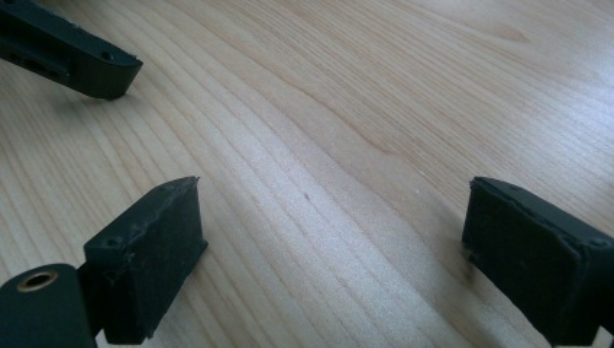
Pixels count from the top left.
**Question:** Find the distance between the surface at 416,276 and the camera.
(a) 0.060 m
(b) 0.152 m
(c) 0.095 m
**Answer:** (c) 0.095 m

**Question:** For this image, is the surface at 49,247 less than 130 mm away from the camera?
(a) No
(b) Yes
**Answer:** (b) Yes

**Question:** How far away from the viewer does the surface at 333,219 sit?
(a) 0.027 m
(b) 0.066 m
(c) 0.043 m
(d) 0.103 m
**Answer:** (d) 0.103 m

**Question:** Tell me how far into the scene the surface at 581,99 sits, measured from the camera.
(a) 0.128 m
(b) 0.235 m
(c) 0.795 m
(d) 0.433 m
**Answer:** (a) 0.128 m

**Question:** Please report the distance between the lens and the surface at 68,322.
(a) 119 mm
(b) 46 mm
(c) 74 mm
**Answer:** (b) 46 mm

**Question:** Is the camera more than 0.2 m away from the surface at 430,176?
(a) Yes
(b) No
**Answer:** (b) No

